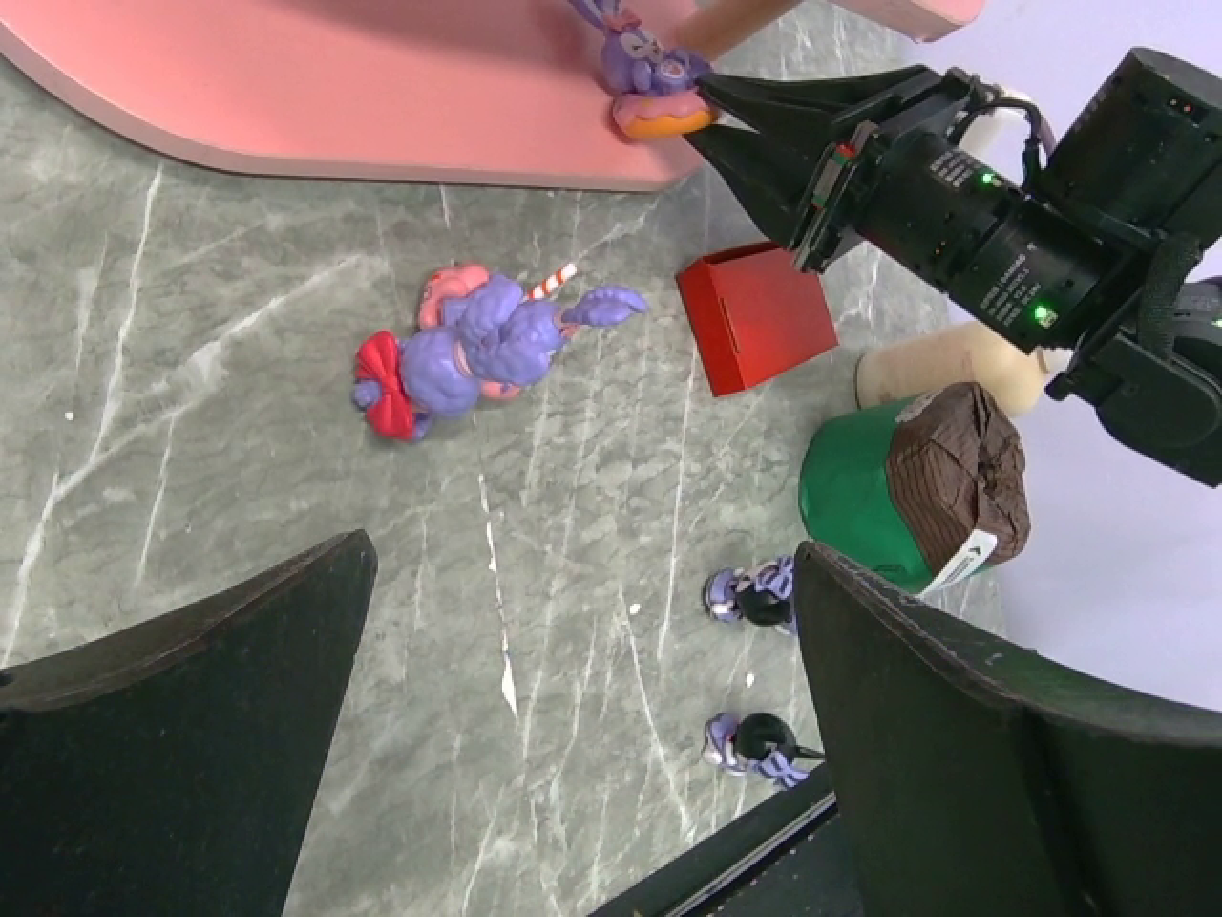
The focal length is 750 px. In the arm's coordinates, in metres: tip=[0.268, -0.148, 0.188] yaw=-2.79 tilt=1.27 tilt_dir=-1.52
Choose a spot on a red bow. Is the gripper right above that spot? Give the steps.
Red bow: pixel (392, 419)
Where the gripper would land: (264, 601)
Gap right in the picture ≈ 0.033 m
Gap up in the picture ≈ 0.073 m
Picture right, in the arm's axes = (cos(yaw), sin(yaw)) = (cos(-2.79), sin(-2.79)) = (-0.939, -0.344)
Picture up, in the arm's axes = (-sin(yaw), cos(yaw)) = (0.344, -0.939)
Move = gap right × picture right + gap up × picture up = 0.033 × (-0.939, -0.344) + 0.073 × (0.344, -0.939) = (-0.006, -0.080) m
New position = tip + move = (0.268, -0.148) + (-0.006, -0.080) = (0.262, -0.228) m
Length of the move = √((-0.006)² + (-0.080)²) = 0.080 m
Lined up (within 0.02 m)? 0.080 ≥ 0.02, so no
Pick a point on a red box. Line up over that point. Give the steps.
Red box: pixel (757, 314)
Where the gripper would land: (264, 601)
Gap right in the picture ≈ 0.266 m
Gap up in the picture ≈ 0.196 m
Picture right, in the arm's axes = (cos(yaw), sin(yaw)) = (cos(-2.79), sin(-2.79)) = (-0.939, -0.344)
Picture up, in the arm's axes = (-sin(yaw), cos(yaw)) = (0.344, -0.939)
Move = gap right × picture right + gap up × picture up = 0.266 × (-0.939, -0.344) + 0.196 × (0.344, -0.939) = (-0.182, -0.276) m
New position = tip + move = (0.268, -0.148) + (-0.182, -0.276) = (0.086, -0.424) m
Length of the move = √((-0.182)² + (-0.276)²) = 0.331 m
Already lined up (within 0.02 m)? 0.331 ≥ 0.02, so no
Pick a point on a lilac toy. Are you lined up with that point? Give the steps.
Lilac toy: pixel (493, 339)
Where the gripper would land: (264, 601)
Gap right in the picture ≈ 0.042 m
Gap up in the picture ≈ 0.092 m
Picture right, in the arm's axes = (cos(yaw), sin(yaw)) = (cos(-2.79), sin(-2.79)) = (-0.939, -0.344)
Picture up, in the arm's axes = (-sin(yaw), cos(yaw)) = (0.344, -0.939)
Move = gap right × picture right + gap up × picture up = 0.042 × (-0.939, -0.344) + 0.092 × (0.344, -0.939) = (-0.008, -0.101) m
New position = tip + move = (0.268, -0.148) + (-0.008, -0.101) = (0.260, -0.249) m
Length of the move = √((-0.008)² + (-0.101)²) = 0.101 m
Lined up (within 0.02 m)? 0.101 ≥ 0.02, so no
